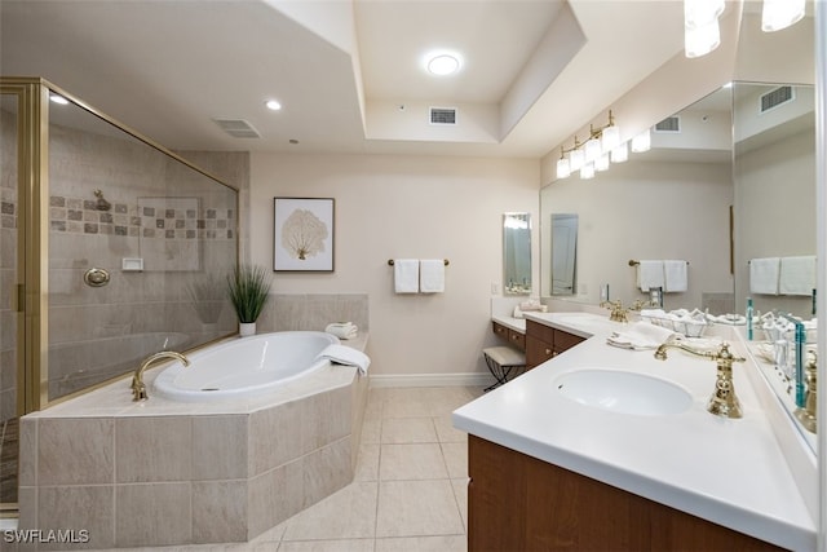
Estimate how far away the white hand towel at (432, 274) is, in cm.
308.8
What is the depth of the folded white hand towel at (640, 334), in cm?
152.7
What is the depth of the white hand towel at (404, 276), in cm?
306.6
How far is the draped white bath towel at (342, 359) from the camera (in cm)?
206.6
